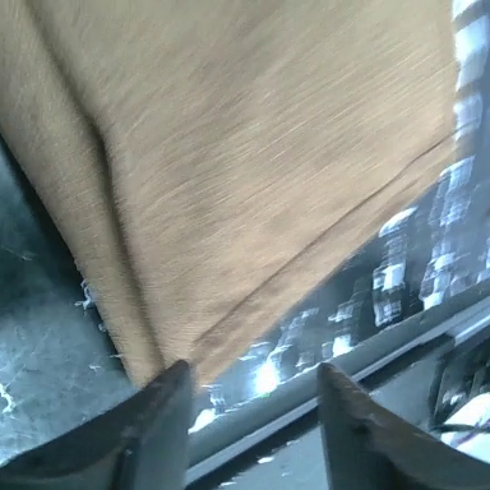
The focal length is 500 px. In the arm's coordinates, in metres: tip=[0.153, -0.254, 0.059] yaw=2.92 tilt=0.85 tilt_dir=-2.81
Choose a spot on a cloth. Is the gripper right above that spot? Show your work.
Cloth: at (212, 149)
Spot straight below the gripper: (154, 313)
Error right in the picture ≈ 0.032 m
Error up in the picture ≈ 0.055 m
Picture right, in the arm's axes = (cos(yaw), sin(yaw)) = (cos(2.92), sin(2.92)) = (-0.976, 0.220)
Picture up, in the arm's axes = (-sin(yaw), cos(yaw)) = (-0.220, -0.976)
Move = error right · picture right + error up · picture up = 0.032 · (-0.976, 0.220) + 0.055 · (-0.220, -0.976) = (-0.043, -0.047) m
Target = tip + move = (0.153, -0.254) + (-0.043, -0.047) = (0.110, -0.301) m
Distance to move = √((-0.043)² + (-0.047)²) = 0.064 m
Lined up (within 0.02 m)? 0.064 ≥ 0.02, so no
